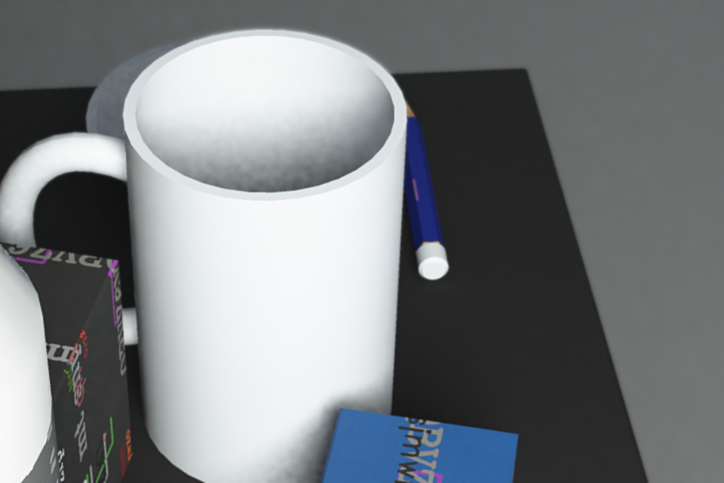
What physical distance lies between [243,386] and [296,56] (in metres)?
0.086

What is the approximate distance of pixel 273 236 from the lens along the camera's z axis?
46.0 cm

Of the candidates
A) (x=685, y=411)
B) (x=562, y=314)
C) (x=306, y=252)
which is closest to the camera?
(x=306, y=252)

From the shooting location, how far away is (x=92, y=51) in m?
2.121

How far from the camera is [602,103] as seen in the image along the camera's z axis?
2076mm

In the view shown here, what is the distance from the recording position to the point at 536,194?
616mm

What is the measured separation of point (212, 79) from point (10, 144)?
0.142 meters

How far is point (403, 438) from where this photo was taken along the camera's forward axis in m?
0.483

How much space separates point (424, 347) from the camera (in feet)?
1.846

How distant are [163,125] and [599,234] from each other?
4.723ft

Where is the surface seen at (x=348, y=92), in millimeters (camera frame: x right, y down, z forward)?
(-3, -38, 505)

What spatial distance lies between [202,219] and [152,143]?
0.156 ft

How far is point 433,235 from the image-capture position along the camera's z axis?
1.927 ft

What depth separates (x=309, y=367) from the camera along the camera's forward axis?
491 mm

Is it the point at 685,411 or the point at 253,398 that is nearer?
the point at 253,398

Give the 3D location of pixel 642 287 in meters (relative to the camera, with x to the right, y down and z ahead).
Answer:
(0.266, 0.044, 1.856)

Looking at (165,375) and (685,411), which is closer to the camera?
(165,375)

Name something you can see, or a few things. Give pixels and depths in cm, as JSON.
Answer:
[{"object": "mug", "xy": [246, 268], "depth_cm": 46.7}]
